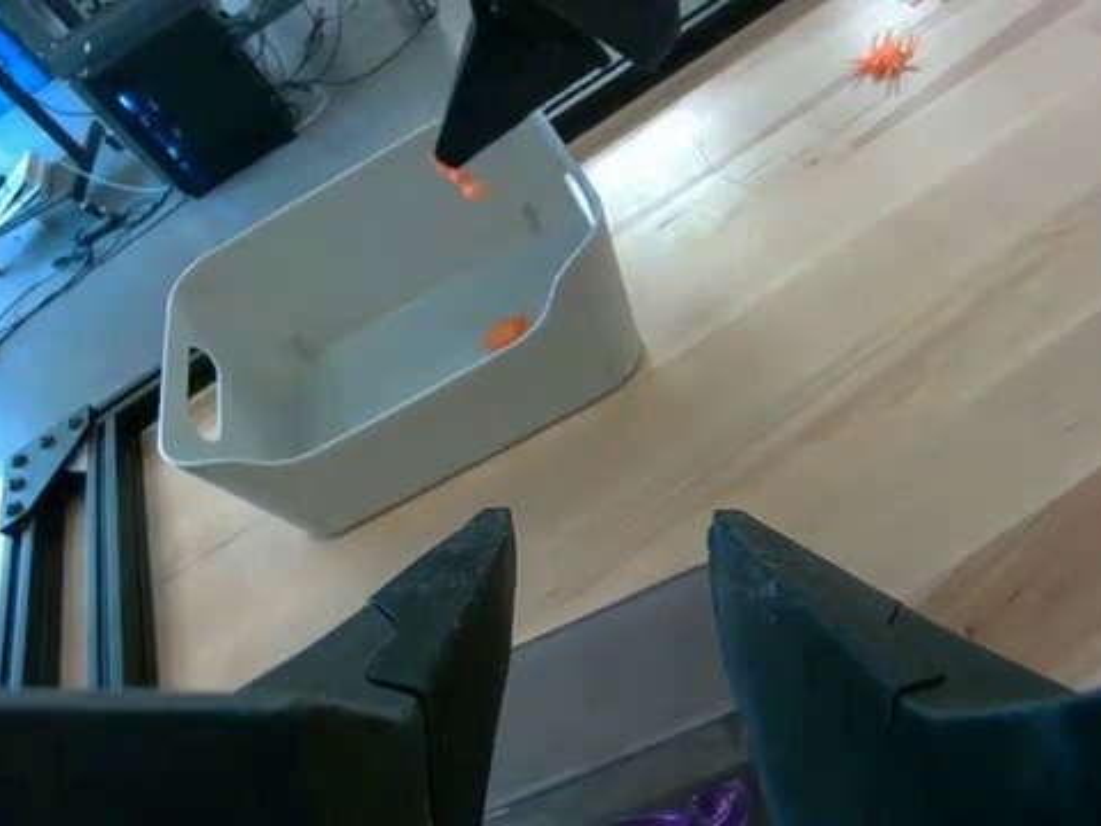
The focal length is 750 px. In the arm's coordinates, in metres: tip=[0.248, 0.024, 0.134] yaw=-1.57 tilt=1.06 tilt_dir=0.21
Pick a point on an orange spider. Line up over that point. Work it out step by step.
Orange spider: pixel (884, 60)
Going straight down, the gripper lands at: (766, 773)
Gap right in the image ~ 0.120 m
Gap up in the image ~ 0.323 m
Image right, in the arm's axes = (cos(yaw), sin(yaw)) = (cos(-1.57), sin(-1.57)) = (0.001, -1.000)
Image up, in the arm's axes = (-sin(yaw), cos(yaw)) = (1.000, 0.001)
Move = gap right * image right + gap up * image up = 0.120 * (0.001, -1.000) + 0.323 * (1.000, 0.001) = (0.323, -0.120) m
Goal = tip + move = (0.248, 0.024) + (0.323, -0.120) = (0.571, -0.096) m
Length of the move = sqrt(0.323**2 + (-0.120)**2) = 0.345 m
Lined up before moving (within 0.02 m)? 0.345 >= 0.02, so no
